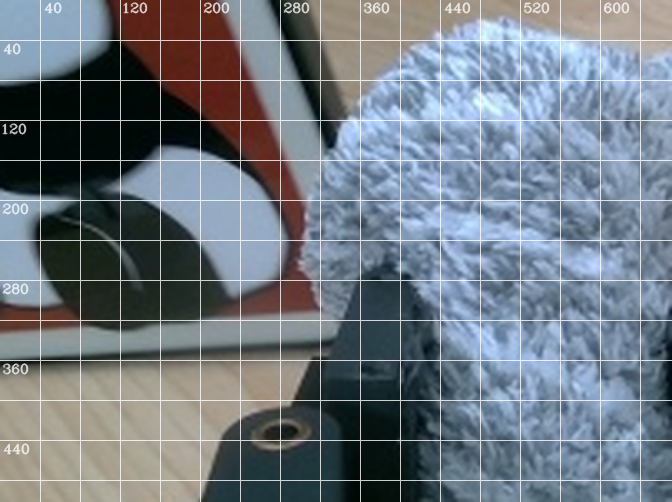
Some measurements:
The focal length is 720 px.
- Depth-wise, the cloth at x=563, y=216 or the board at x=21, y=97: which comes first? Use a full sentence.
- Depth-wise, of the cloth at x=563, y=216 and the board at x=21, y=97, the nearer is the cloth.
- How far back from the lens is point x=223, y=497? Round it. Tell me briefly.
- The camera sees point x=223, y=497 at a depth of 6cm.
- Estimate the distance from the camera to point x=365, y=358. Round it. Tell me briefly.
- Point x=365, y=358 appears at a camera distance of 7cm.
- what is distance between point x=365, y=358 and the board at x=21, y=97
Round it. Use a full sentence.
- The straight-line distance between point x=365, y=358 and the board at x=21, y=97 is 13cm.
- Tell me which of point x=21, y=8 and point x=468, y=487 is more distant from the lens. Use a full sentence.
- Checking point x=21, y=8 against point x=468, y=487, the farther from the camera turns out to be point x=21, y=8.
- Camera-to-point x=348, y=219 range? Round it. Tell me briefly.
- The image puts point x=348, y=219 at a depth of 10cm.
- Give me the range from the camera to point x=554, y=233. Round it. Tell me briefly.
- Point x=554, y=233 is at a depth of 8cm.
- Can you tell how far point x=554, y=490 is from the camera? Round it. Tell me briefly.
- Point x=554, y=490 appears at a camera distance of 8cm.
